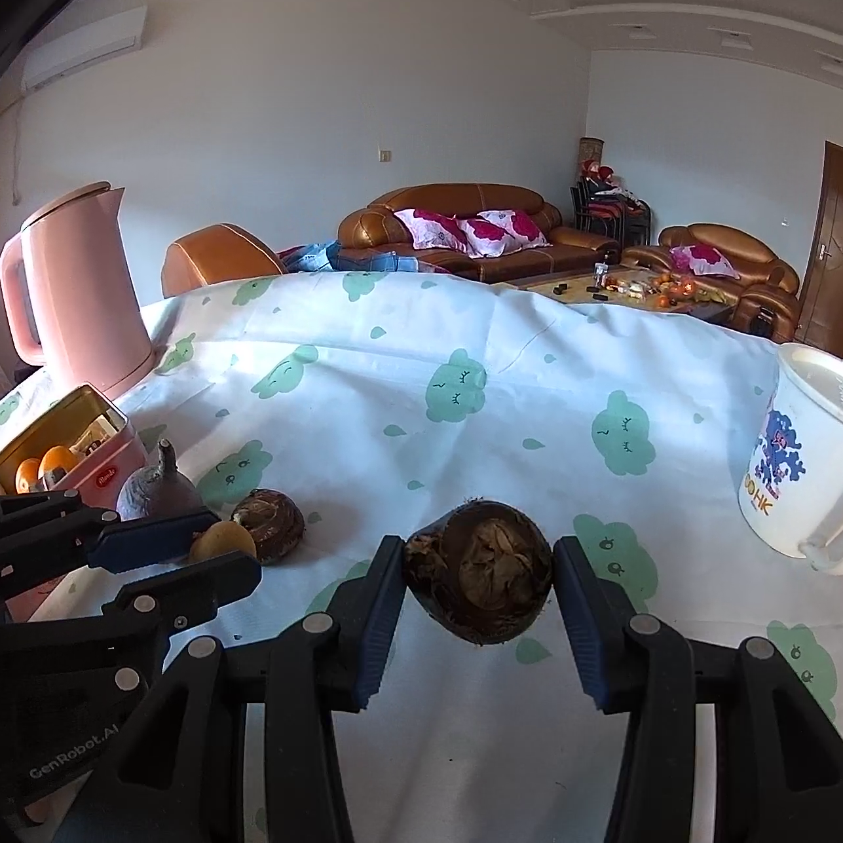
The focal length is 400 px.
further back: the white mug or the larger dark brown fruit at [478, 569] = white mug
the larger dark brown fruit at [478, 569] grip opening (inches) = 1.5
